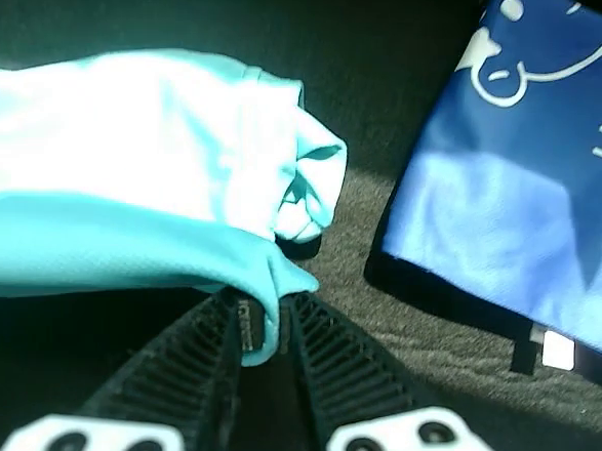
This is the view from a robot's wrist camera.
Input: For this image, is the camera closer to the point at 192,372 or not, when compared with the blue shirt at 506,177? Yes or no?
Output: yes
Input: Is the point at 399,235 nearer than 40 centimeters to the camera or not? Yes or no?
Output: yes
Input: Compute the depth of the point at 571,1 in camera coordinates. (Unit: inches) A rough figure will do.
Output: 9 inches
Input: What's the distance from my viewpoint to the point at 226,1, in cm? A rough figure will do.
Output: 23 centimeters
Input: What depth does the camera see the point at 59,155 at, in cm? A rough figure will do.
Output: 18 centimeters
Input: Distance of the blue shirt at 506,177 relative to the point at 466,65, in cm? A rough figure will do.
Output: 6 centimeters
